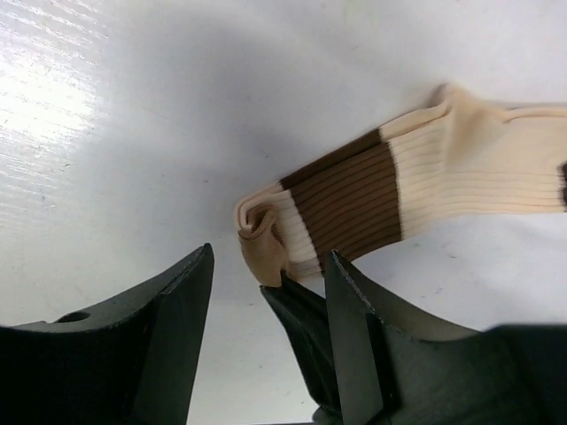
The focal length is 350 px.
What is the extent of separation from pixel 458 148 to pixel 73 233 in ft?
0.783

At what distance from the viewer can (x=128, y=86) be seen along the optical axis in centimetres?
15.4

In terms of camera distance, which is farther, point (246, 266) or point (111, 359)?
point (246, 266)

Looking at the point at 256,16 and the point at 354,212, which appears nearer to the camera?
the point at 256,16

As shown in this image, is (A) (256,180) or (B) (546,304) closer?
(A) (256,180)

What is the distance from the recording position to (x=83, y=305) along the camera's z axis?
201 millimetres

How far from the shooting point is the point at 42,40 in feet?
0.448

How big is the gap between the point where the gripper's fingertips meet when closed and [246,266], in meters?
0.078

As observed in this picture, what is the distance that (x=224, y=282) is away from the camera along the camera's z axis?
8.86 inches

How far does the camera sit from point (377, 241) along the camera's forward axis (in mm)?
241

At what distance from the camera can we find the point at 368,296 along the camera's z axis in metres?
0.092

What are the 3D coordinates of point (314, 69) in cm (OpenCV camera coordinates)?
(1.7, -7.4, 17.6)

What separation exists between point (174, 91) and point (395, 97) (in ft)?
0.398

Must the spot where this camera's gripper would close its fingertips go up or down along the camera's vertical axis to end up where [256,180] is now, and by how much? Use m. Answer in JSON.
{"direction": "up", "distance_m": 0.037}

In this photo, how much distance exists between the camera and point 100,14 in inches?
5.44

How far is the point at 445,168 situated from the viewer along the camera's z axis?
0.236 metres

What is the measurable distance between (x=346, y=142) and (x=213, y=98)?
8.0cm

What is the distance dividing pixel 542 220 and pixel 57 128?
14.39 inches

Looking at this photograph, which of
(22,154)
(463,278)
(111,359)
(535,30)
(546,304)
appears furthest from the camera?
(546,304)

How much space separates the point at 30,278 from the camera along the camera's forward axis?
18.3 centimetres

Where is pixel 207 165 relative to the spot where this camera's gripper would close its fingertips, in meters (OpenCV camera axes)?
(-0.033, -0.044, 0.034)

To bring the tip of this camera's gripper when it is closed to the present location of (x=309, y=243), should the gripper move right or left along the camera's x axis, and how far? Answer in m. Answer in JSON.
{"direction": "right", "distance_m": 0.023}

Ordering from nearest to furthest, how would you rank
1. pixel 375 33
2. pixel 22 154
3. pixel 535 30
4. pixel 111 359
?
pixel 111 359 → pixel 22 154 → pixel 375 33 → pixel 535 30

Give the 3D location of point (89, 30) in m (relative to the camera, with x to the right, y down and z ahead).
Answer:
(-0.078, -0.075, 0.140)

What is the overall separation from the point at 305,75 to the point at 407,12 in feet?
0.203

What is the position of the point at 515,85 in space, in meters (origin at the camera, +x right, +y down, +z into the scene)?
(0.150, -0.083, 0.220)

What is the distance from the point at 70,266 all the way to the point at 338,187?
158 mm
